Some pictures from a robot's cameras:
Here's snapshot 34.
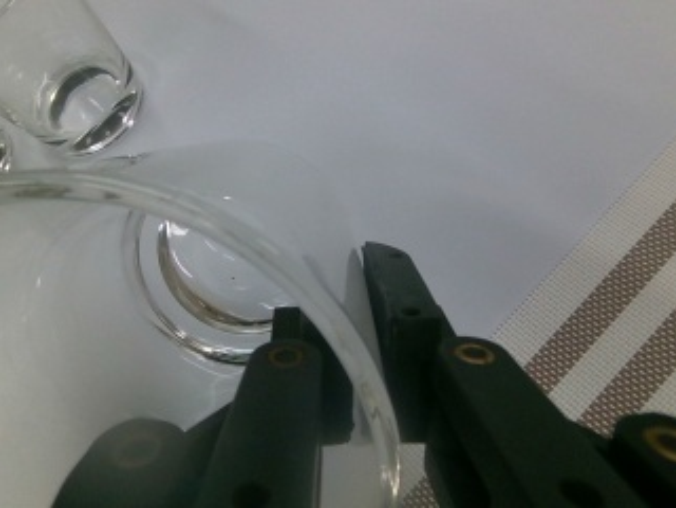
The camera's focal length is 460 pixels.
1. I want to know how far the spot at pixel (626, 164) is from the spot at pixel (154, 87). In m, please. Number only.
0.231
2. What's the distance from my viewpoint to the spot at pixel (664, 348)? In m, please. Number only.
0.164
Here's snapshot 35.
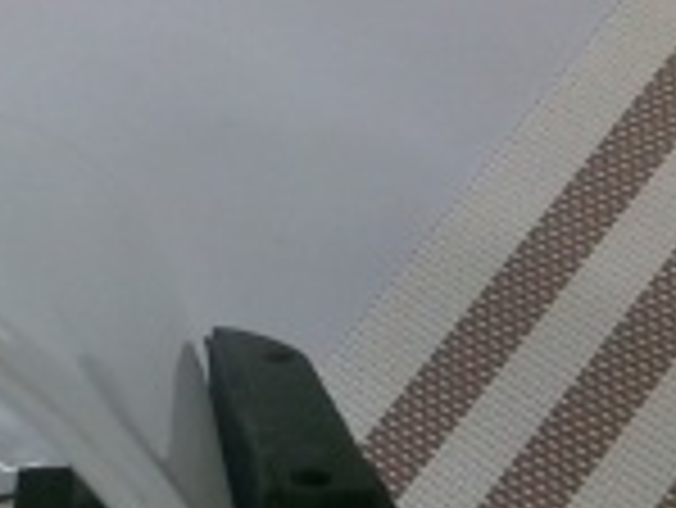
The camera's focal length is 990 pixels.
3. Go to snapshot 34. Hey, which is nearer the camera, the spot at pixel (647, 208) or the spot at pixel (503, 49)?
spot at pixel (647, 208)
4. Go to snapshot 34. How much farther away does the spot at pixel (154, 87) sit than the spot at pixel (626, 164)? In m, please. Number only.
0.060
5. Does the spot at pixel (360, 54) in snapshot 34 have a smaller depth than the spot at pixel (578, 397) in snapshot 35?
nope
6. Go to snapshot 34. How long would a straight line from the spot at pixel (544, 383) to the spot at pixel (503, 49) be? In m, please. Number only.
0.150
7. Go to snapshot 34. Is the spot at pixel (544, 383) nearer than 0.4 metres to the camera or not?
yep
